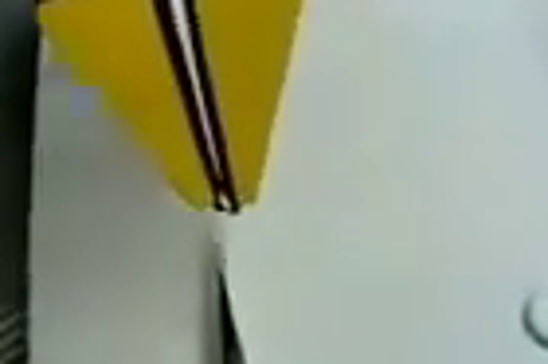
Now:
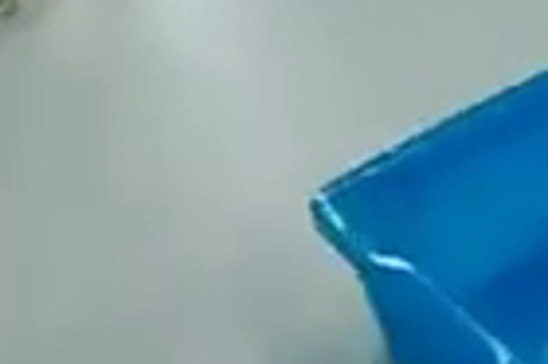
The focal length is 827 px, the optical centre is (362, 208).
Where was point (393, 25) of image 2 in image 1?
out of view
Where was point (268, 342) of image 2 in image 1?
[542, 29]
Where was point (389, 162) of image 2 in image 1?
out of view
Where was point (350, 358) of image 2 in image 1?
out of view
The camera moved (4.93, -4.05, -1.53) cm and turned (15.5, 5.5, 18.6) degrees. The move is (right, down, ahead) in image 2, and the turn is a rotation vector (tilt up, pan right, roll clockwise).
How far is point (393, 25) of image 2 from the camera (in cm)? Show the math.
Same point in image 1: out of view, so can't triangulate
Depth ≈ 42.6 cm
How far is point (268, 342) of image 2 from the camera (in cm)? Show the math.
Same point in image 1: (542, 29)
Lens distortion: too large to triangulate
Depth ≈ 25.3 cm
